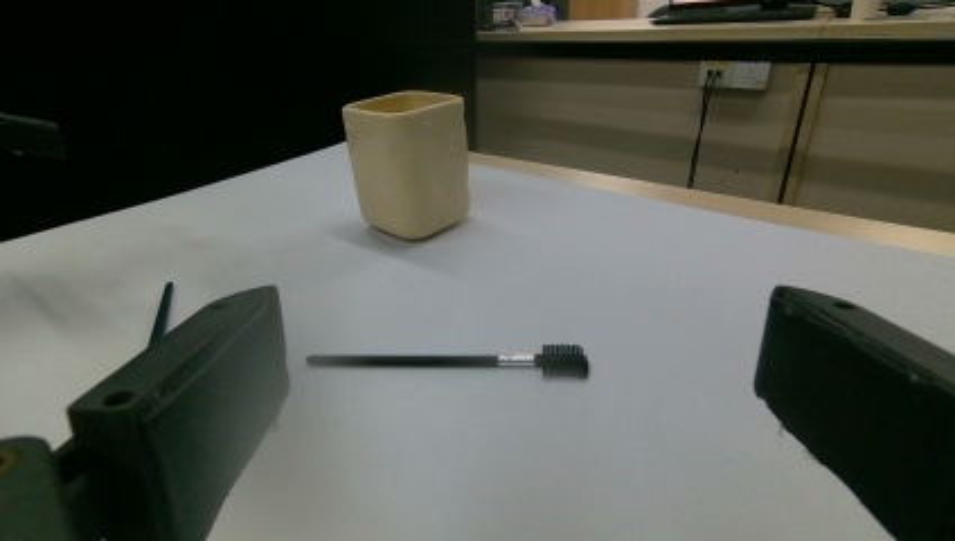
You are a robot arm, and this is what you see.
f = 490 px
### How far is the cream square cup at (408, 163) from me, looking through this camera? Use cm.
38.7 cm

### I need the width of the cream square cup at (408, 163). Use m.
0.099 m

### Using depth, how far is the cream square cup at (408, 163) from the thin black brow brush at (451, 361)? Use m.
0.177 m

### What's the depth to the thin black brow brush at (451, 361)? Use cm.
28.1 cm

